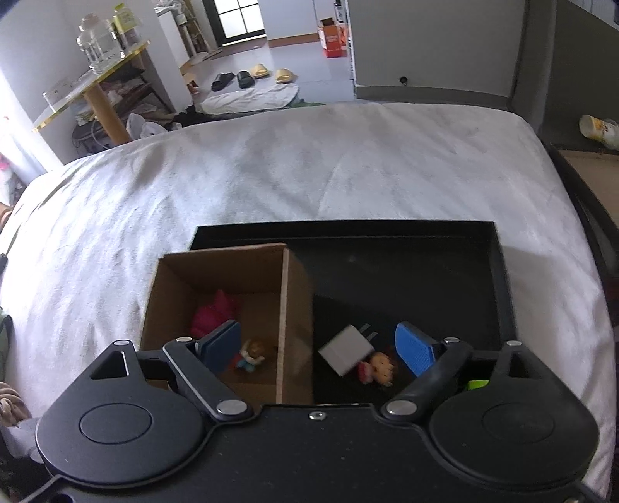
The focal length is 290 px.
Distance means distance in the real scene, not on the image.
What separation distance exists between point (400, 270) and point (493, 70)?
1.559 metres

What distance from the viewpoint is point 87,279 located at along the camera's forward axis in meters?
0.444

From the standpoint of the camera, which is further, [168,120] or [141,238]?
[168,120]

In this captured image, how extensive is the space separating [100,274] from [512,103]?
1986mm

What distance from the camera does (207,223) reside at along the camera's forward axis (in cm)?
45.4

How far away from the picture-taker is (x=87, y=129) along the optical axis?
3.585ft

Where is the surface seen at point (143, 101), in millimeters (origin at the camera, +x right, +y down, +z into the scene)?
(-1048, -930, 1334)

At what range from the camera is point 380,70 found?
1299mm

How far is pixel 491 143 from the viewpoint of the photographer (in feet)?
1.488

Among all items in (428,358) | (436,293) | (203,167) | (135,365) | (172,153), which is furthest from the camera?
(172,153)

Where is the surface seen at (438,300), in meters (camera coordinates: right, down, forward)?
(0.146, 0.055, 0.322)

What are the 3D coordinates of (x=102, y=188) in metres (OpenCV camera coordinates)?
(-0.585, -0.182, 0.612)

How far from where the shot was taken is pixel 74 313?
1.320 ft

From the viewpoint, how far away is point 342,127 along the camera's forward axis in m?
0.539

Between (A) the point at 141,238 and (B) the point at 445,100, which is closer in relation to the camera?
(A) the point at 141,238

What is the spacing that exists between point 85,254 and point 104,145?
1.098 metres

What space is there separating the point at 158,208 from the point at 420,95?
146.1 centimetres

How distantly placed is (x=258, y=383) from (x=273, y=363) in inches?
1.16

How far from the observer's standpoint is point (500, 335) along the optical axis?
0.286m

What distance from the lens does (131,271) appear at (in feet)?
1.402

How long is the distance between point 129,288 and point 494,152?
27.16 inches

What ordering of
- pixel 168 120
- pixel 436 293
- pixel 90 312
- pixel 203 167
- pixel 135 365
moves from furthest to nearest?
pixel 168 120 > pixel 203 167 > pixel 90 312 > pixel 436 293 > pixel 135 365

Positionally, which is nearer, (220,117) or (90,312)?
(90,312)
